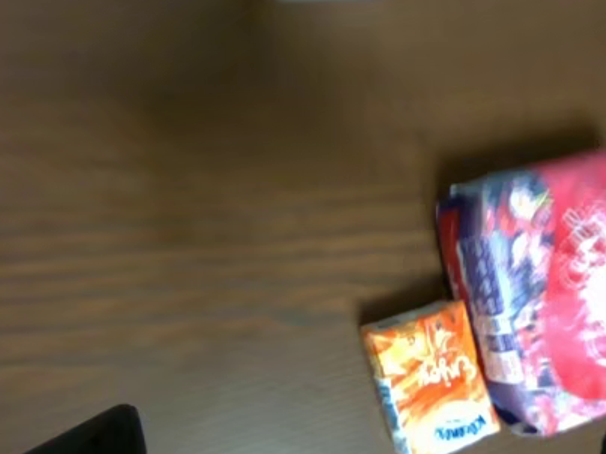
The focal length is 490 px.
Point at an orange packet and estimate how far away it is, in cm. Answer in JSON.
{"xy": [430, 381], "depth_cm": 24.4}
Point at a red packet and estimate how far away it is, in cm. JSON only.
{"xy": [576, 283], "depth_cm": 23.5}
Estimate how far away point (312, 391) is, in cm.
25.8
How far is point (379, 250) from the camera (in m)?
0.273
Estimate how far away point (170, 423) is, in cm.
23.9
